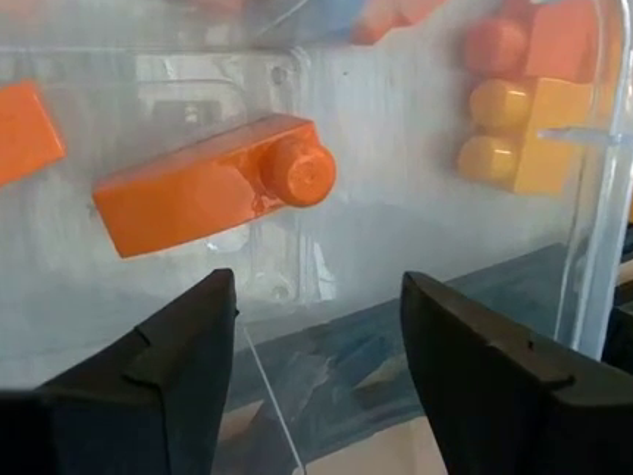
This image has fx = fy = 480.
Depth-wise, along the approach, the big yellow block located at (508, 159) lies in front of the fingers by 15.9 centimeters.
From the hand's current position, the big yellow block located at (508, 159) is to the right.
Along its own axes, the gripper should go toward the orange block located at (260, 168) by 1.7 centimeters to the left and 0.4 centimeters up.
In the gripper's forward direction, the gap from the tips to the orange block located at (260, 168) measures 9.0 centimeters.
